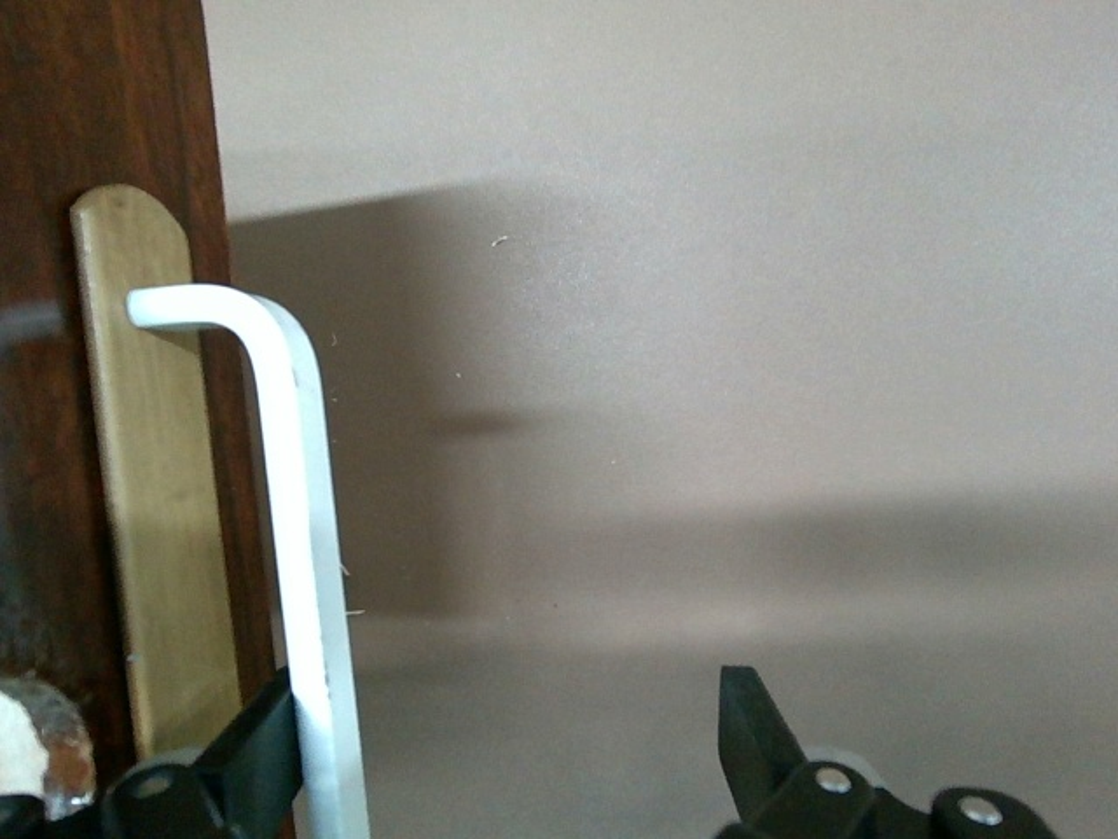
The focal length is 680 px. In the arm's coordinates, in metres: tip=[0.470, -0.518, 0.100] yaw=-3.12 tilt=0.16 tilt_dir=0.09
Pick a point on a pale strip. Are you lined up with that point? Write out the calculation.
Pale strip: pixel (149, 492)
Going straight down, the gripper lands at: (581, 556)
Error right in the image ≈ -0.066 m
Error up in the image ≈ 0.053 m
Image right, in the arm's axes = (cos(yaw), sin(yaw)) = (cos(-3.12), sin(-3.12)) = (-1.000, -0.022)
Image up, in the arm's axes = (-sin(yaw), cos(yaw)) = (0.022, -1.000)
Move = error right × image right + error up × image up = -0.066 × (-1.000, -0.022) + 0.053 × (0.022, -1.000) = (0.067, -0.052) m
Goal = tip + move = (0.470, -0.518) + (0.067, -0.052) = (0.537, -0.570) m
Distance to move = √(0.067² + (-0.052)²) = 0.085 m
Lined up (within 0.02 m)? 0.085 ≥ 0.02, so no
